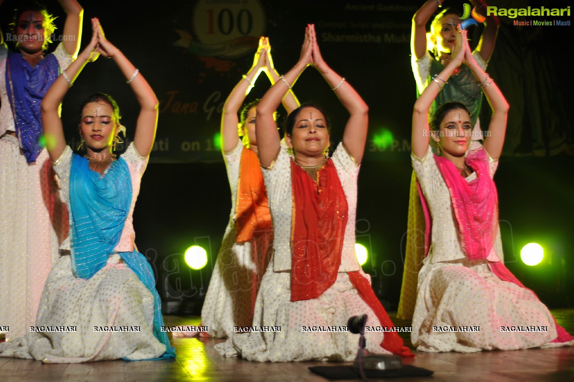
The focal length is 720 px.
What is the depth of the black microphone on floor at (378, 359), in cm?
322.9
